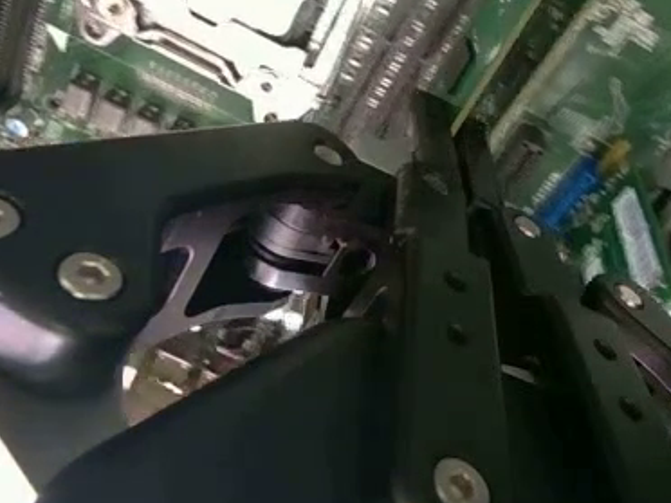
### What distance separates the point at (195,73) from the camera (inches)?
8.1in

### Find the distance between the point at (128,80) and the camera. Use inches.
8.3in

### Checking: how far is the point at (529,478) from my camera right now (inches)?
3.1in

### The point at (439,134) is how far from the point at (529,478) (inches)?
3.3in

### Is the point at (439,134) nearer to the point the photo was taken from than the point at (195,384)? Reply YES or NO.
YES

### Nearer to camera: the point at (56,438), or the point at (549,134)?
the point at (56,438)

